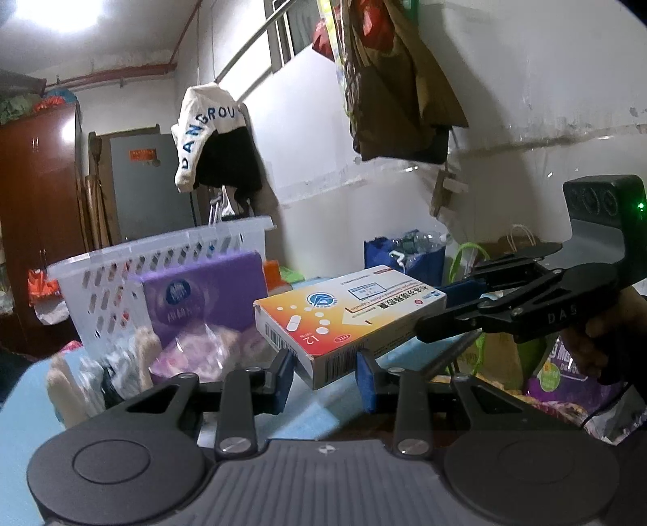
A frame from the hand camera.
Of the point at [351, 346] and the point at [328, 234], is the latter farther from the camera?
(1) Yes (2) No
(1) Yes
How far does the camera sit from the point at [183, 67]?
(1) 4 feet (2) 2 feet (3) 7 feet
(3) 7 feet
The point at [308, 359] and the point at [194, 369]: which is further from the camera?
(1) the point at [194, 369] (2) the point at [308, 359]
(1) the point at [194, 369]
